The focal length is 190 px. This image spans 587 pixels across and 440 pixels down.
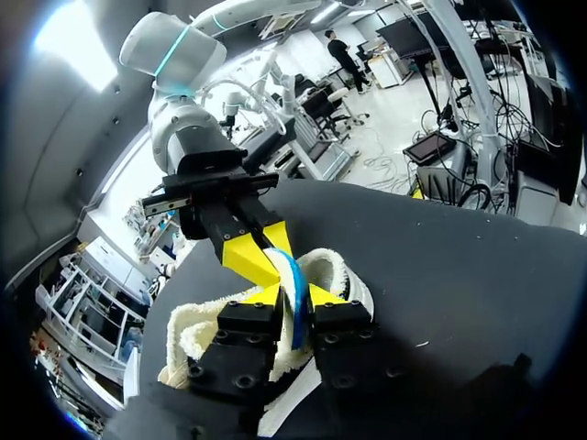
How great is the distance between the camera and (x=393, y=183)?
128.2cm

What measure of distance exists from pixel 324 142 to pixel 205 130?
1.679 metres

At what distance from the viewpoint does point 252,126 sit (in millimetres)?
3475

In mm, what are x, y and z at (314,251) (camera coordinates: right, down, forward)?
(15, 29, 152)

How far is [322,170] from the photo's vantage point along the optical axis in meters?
1.679

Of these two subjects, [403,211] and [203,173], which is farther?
[403,211]

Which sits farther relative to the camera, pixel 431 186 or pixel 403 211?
pixel 431 186

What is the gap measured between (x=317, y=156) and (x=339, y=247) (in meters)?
1.541

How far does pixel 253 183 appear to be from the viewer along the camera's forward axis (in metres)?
0.182

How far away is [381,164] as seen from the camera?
1527 mm

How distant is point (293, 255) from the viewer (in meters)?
0.240

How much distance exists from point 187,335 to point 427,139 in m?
1.128

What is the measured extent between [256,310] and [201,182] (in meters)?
0.111

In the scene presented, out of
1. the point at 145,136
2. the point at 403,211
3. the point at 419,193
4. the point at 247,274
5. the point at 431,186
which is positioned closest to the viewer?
the point at 247,274

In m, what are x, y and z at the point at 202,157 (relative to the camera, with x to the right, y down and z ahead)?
(-0.082, -0.052, 0.153)

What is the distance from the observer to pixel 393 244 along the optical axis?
15.9 centimetres

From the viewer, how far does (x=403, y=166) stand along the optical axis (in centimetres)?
133.2

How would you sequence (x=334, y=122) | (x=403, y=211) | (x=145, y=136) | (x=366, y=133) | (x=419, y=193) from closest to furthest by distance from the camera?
(x=403, y=211) < (x=419, y=193) < (x=366, y=133) < (x=334, y=122) < (x=145, y=136)

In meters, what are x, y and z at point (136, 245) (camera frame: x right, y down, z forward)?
(-3.639, 0.684, 3.301)

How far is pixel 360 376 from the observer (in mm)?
44

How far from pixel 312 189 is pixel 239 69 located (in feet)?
6.451

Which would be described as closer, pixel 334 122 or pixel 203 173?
pixel 203 173

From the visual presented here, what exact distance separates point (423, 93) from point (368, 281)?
3.097 meters
